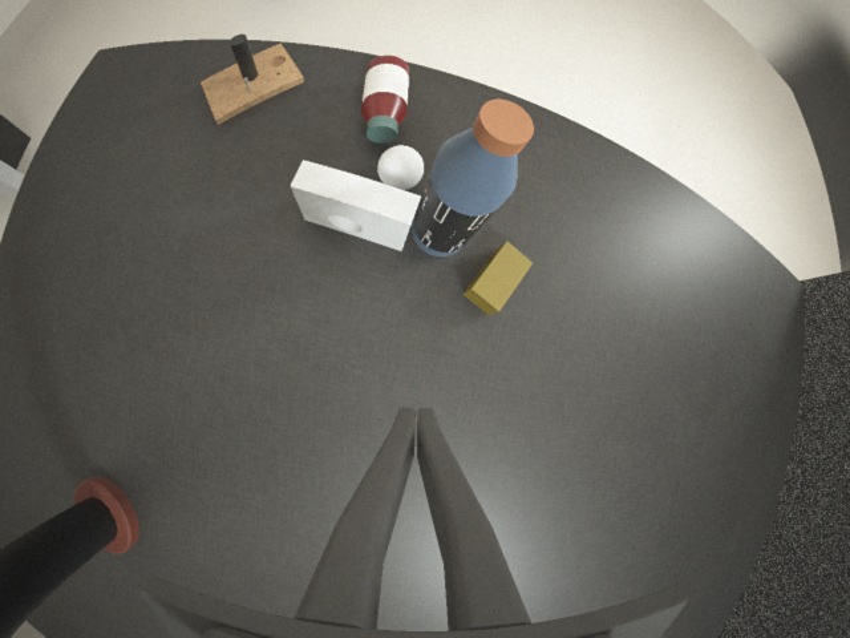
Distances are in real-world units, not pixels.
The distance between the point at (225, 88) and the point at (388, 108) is 20.4 centimeters.
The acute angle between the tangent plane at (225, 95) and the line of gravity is 90 degrees.
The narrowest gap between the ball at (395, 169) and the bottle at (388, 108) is 1.5 centimeters.
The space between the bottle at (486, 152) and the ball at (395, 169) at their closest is 1.7 centimeters.
